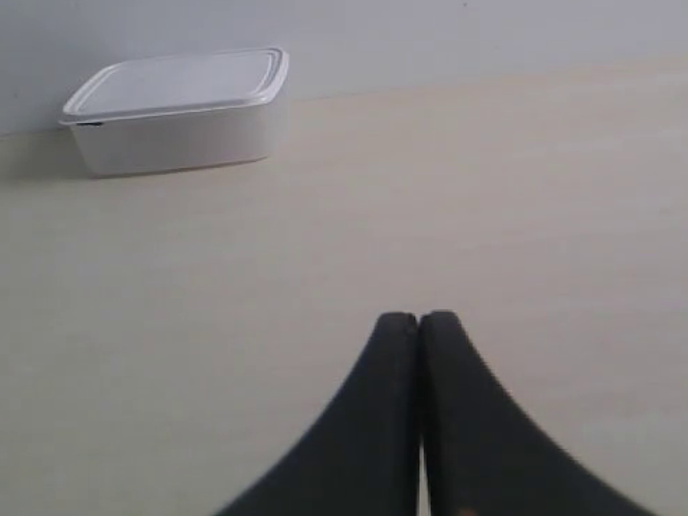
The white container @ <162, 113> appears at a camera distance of 59.5 cm.
